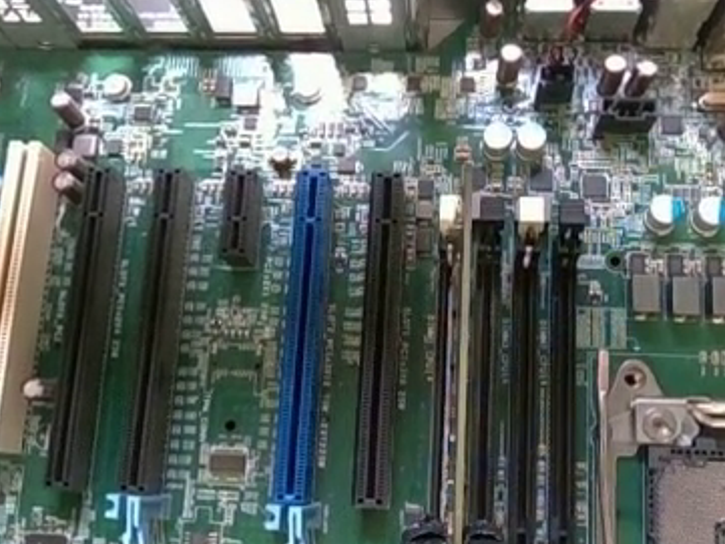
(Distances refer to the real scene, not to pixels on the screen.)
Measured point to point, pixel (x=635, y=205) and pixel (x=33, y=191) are 16 centimetres apart.
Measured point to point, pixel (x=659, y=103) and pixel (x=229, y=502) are 16 centimetres apart.
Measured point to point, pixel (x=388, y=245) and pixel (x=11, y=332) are 10 centimetres apart.
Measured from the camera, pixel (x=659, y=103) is 22 centimetres away.
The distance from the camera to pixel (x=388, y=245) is 21 centimetres.
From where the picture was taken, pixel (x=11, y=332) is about 21 centimetres away.
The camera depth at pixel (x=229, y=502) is 20 centimetres.
